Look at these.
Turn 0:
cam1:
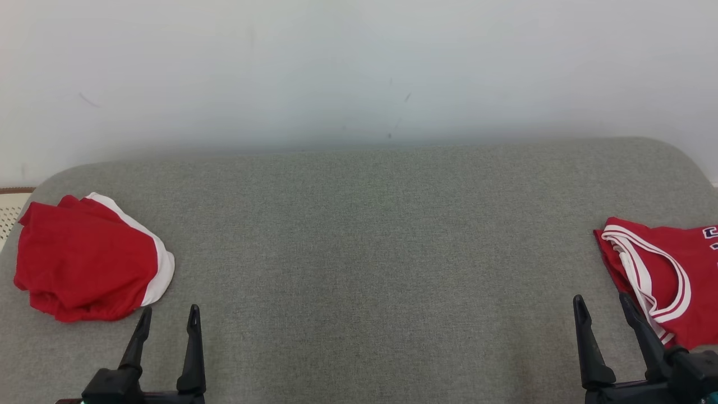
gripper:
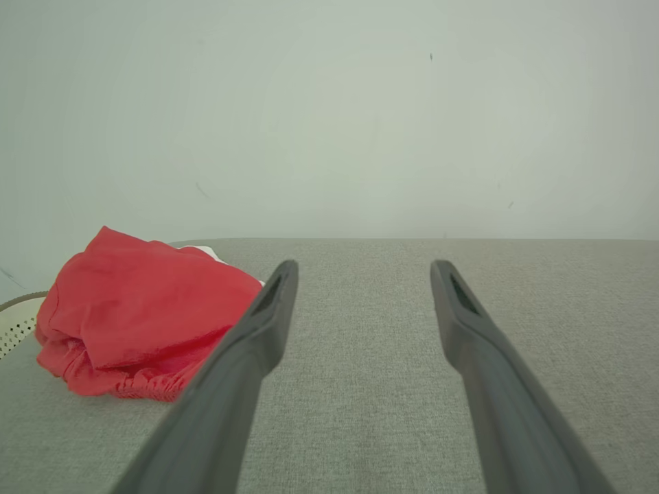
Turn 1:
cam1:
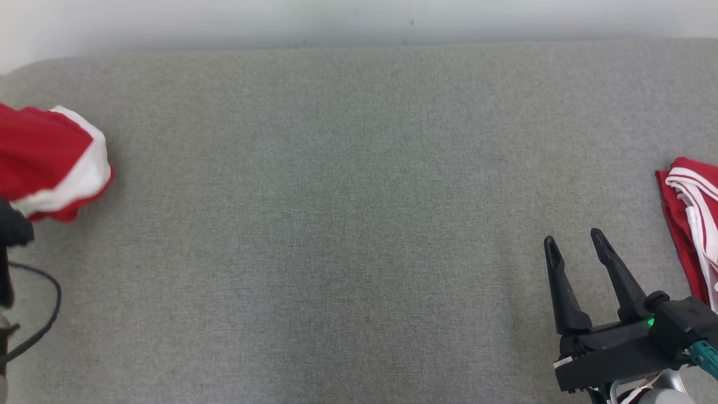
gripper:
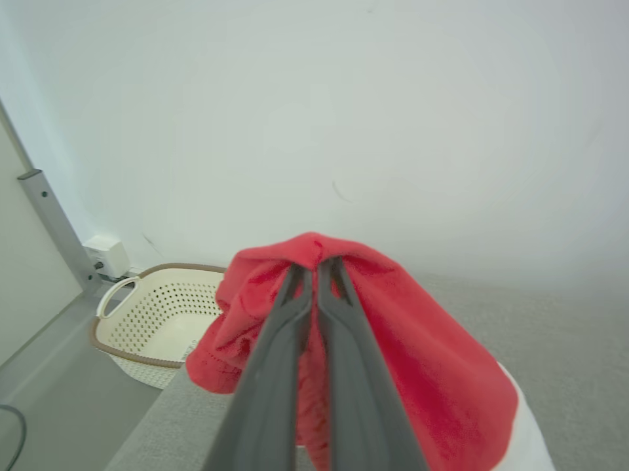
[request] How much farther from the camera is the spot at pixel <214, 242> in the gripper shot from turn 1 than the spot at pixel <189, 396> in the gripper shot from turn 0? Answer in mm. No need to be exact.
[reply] 549 millimetres
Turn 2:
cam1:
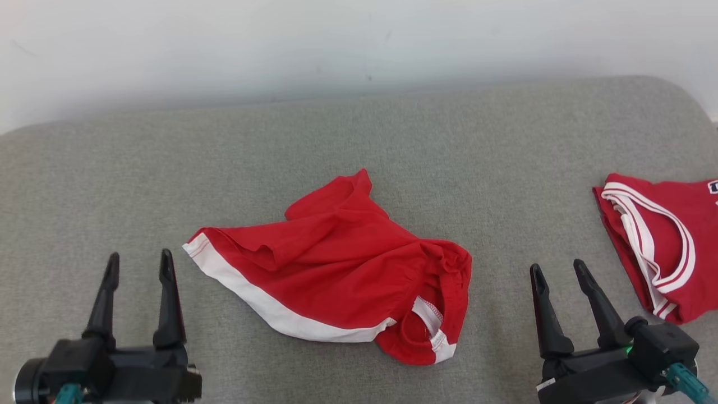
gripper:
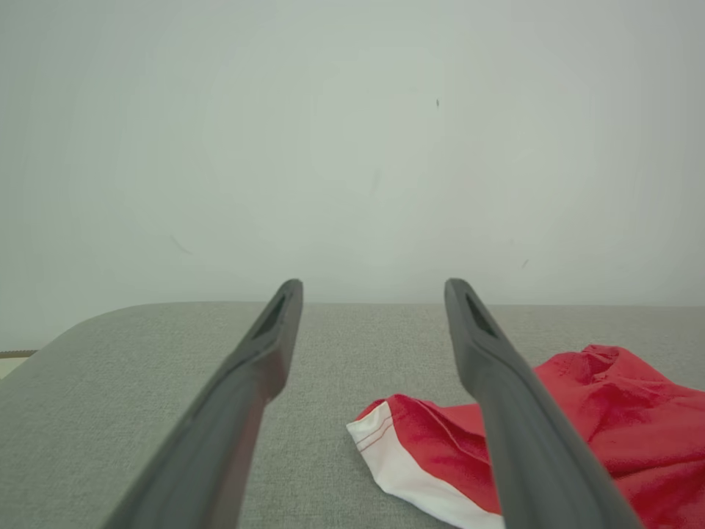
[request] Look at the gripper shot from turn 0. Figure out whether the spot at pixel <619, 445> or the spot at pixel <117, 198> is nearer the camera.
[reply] The spot at pixel <619, 445>
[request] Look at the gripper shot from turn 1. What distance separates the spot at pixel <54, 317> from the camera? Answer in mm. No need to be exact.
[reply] Approx. 672 millimetres
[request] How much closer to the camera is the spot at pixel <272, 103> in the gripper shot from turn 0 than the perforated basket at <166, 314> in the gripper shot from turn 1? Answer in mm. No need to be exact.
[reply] 178 millimetres
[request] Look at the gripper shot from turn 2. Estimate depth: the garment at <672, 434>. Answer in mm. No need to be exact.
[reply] Approx. 193 millimetres
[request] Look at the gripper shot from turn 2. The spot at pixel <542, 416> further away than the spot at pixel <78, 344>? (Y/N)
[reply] N
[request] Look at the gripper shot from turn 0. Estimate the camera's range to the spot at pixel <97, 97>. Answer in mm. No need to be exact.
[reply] Approx. 550 millimetres
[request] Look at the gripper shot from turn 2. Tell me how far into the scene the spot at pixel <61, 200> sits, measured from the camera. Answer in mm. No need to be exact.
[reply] Approx. 538 millimetres
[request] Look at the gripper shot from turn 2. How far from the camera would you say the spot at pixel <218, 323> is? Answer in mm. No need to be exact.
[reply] Approx. 384 millimetres
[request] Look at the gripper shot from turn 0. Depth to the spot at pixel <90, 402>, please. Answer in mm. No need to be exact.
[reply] Approx. 244 millimetres
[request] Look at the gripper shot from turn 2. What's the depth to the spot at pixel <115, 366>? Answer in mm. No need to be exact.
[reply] Approx. 325 millimetres
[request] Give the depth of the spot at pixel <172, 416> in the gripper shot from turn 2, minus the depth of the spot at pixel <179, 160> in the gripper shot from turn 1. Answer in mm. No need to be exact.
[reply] -274 millimetres
